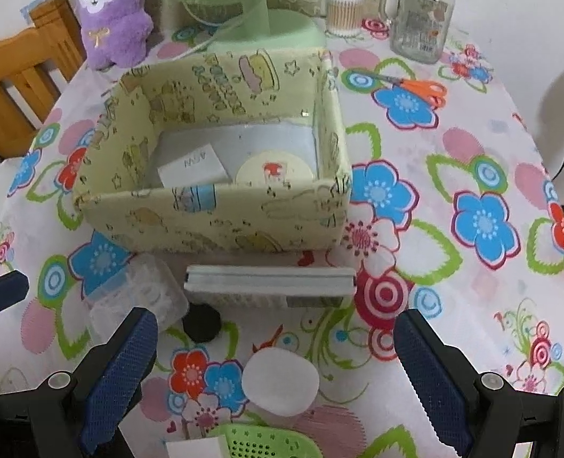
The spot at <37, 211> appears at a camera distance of 12.7 inches.
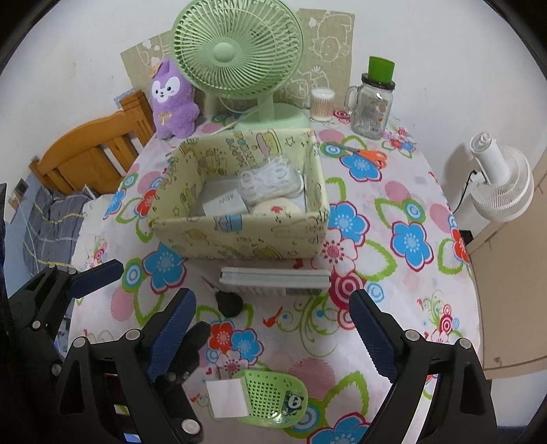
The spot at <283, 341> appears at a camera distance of 8.7 inches.
